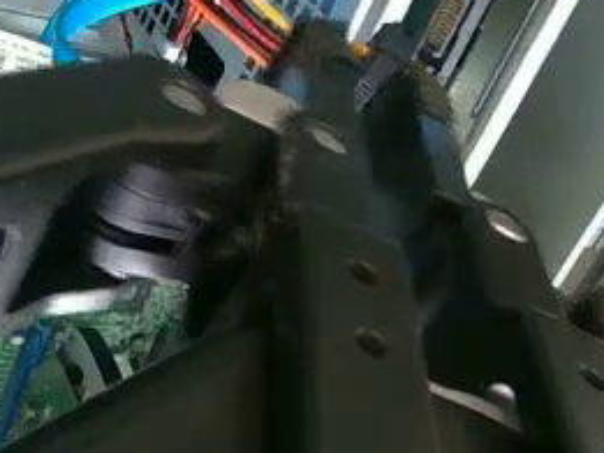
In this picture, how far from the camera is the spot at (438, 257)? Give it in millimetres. 122 millimetres, roughly.
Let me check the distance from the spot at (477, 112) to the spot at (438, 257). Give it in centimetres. Somewhere around 10.3 centimetres.
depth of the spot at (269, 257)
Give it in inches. 3.8 inches or so.
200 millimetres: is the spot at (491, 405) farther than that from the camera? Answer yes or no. No
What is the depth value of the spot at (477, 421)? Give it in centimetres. Estimated at 9.2 centimetres.
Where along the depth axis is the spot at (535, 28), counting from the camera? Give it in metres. I'd estimate 0.208 metres.
